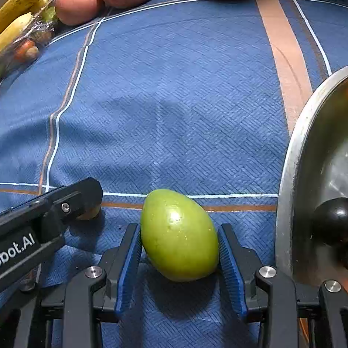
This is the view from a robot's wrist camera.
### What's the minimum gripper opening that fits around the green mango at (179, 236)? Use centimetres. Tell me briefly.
The true width of the green mango at (179, 236) is 3.8cm.

